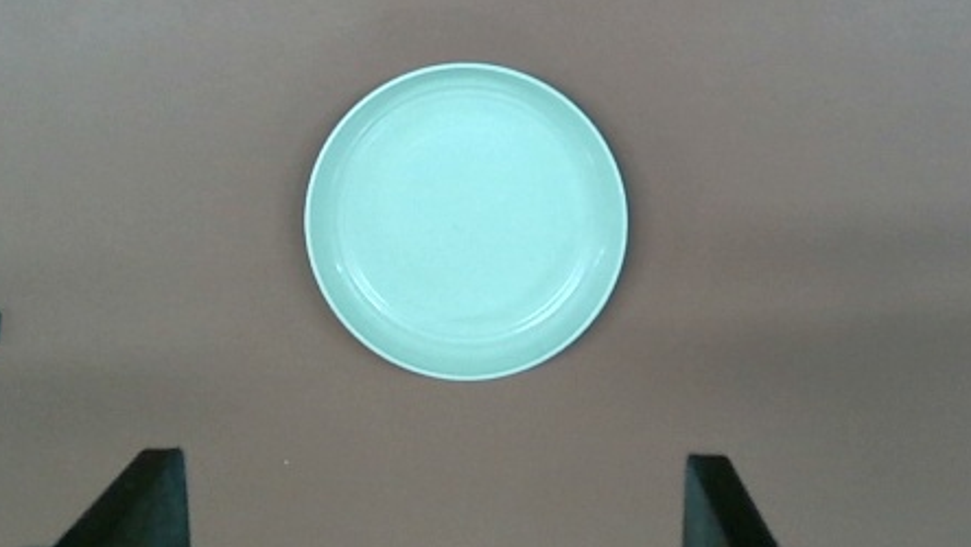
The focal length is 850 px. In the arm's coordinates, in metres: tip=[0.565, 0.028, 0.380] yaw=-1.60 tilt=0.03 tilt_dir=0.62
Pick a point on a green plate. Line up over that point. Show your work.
Green plate: at (466, 222)
Going straight down, the gripper lands at: (487, 203)
Error right in the image ≈ -0.013 m
Error up in the image ≈ -0.011 m
Image right, in the arm's axes = (cos(yaw), sin(yaw)) = (cos(-1.60), sin(-1.60)) = (-0.029, -1.000)
Image up, in the arm's axes = (-sin(yaw), cos(yaw)) = (1.000, -0.029)
Move = error right × image right + error up × image up = -0.013 × (-0.029, -1.000) + (-0.011) × (1.000, -0.029) = (-0.011, 0.013) m
New position = tip + move = (0.565, 0.028) + (-0.011, 0.013) = (0.554, 0.041) m
Distance to move = √((-0.011)² + 0.013²) = 0.017 m
Already lined up (within 0.02 m)? 0.017 < 0.02, so yes
